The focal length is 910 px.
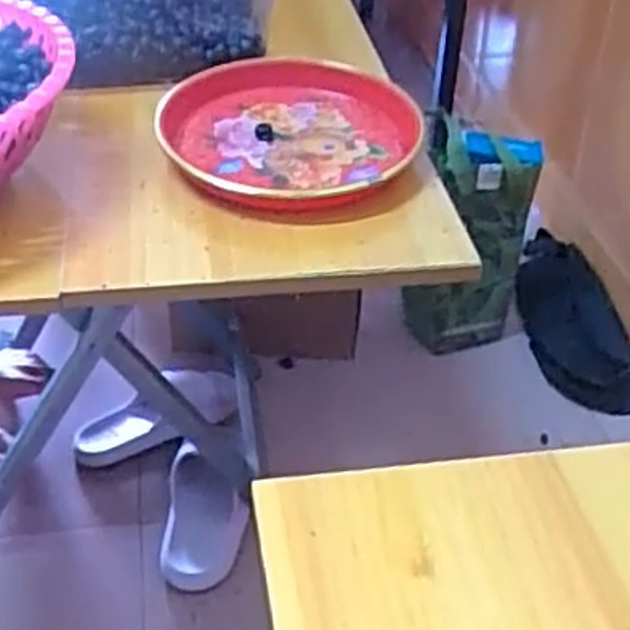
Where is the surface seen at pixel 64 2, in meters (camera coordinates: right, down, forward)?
(-0.254, -0.317, 0.896)

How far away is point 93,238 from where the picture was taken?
0.688 meters

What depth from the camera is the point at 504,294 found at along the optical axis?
128.6 centimetres

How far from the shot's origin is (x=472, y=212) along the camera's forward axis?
1.220m

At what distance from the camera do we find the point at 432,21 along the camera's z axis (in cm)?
198.7

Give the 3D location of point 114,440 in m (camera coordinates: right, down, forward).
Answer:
(-0.256, 0.159, 1.165)

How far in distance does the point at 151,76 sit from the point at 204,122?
11.7 centimetres

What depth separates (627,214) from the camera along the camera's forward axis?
1.410 m

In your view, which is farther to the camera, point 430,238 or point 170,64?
point 170,64

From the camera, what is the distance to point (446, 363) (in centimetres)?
132.8

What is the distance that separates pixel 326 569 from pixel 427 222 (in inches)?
12.52

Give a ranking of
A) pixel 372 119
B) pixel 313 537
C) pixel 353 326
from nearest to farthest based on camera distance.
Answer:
pixel 313 537 → pixel 372 119 → pixel 353 326

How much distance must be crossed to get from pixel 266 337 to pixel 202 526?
0.308 m

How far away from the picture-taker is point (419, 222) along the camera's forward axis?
0.700 metres

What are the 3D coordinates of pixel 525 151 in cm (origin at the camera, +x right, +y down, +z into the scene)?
(26.9, -21.1, 117.9)

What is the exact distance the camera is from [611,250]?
1.427 metres

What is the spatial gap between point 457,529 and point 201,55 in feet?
1.797

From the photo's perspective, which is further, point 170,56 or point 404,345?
point 404,345

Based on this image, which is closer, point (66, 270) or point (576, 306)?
point (66, 270)

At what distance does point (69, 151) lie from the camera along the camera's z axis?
0.792m

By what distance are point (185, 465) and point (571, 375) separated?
55.2 centimetres

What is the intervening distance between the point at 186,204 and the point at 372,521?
0.322 metres

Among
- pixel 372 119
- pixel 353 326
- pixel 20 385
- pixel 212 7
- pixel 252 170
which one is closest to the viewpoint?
pixel 252 170
